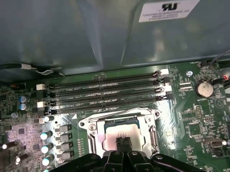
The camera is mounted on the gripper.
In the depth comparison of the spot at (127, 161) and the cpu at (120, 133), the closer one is the spot at (127, 161).
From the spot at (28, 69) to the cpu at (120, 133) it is twelve centimetres.
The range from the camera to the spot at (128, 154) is eleven centimetres.
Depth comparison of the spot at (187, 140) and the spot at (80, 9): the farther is the spot at (187, 140).
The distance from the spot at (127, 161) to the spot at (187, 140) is eleven centimetres.
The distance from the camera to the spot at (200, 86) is eighteen centimetres.
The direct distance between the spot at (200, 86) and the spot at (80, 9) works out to seventeen centimetres.
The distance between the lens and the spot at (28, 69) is fifteen centimetres.
